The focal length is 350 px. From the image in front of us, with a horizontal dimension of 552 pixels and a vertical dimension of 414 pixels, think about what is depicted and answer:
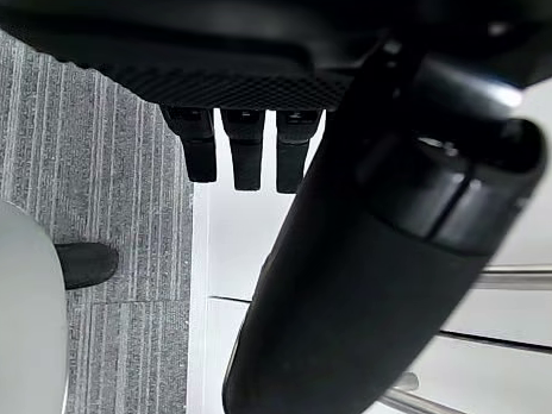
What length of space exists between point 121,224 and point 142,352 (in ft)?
0.69

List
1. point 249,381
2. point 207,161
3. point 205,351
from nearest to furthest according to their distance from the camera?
point 249,381 → point 207,161 → point 205,351

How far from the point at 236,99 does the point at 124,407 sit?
619 mm

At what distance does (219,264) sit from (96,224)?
224 mm

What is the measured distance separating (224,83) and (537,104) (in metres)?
0.14

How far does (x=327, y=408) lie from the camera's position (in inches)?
2.38

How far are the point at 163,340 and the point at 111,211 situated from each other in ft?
0.76

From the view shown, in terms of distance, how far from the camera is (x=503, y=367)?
151 mm

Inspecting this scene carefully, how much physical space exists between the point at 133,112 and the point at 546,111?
2.007 ft

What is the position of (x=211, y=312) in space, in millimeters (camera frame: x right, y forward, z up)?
(-96, 523, -157)

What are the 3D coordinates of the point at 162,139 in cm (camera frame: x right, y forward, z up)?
(-20.4, 64.0, 12.1)

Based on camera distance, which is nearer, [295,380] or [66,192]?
[295,380]

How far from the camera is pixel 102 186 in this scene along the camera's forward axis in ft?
1.91

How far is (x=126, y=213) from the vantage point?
1.945 feet

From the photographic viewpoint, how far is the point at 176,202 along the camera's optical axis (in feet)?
2.08

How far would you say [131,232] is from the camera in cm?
59.2

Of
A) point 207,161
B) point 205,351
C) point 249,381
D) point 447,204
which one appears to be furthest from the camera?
point 205,351

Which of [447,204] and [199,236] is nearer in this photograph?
[447,204]

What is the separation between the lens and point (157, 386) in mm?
574

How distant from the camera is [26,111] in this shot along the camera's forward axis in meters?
0.55

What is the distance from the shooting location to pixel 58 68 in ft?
1.90

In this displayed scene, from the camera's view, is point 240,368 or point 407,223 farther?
point 240,368

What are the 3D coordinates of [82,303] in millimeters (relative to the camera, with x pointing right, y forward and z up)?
(-298, 544, -150)
